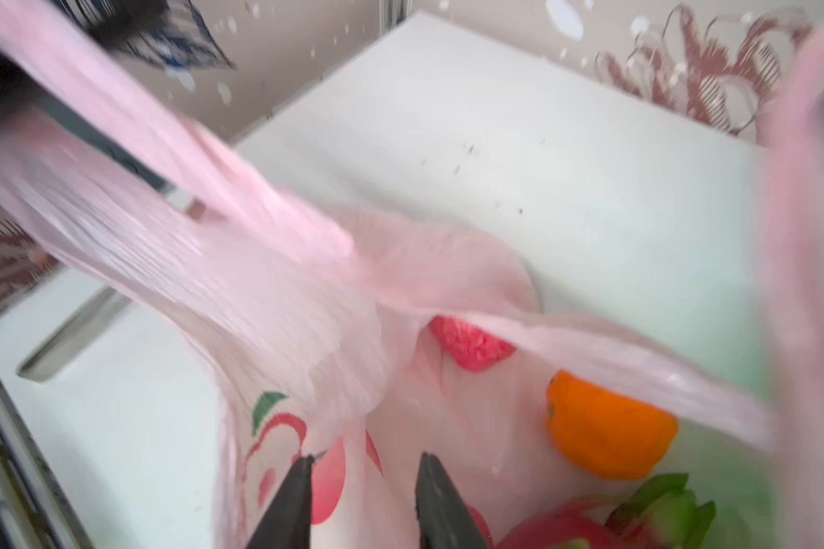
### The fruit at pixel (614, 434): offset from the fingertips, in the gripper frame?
16.0 cm to the right / 10.1 cm down / 9.4 cm forward

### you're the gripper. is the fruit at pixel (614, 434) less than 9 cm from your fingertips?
No

